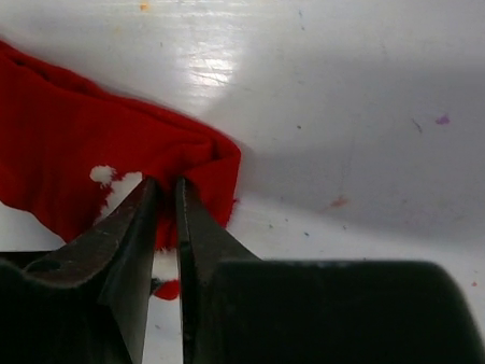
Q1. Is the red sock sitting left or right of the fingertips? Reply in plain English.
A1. From what I can see, left.

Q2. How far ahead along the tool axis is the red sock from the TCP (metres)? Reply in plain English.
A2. That'd be 0.031 m.

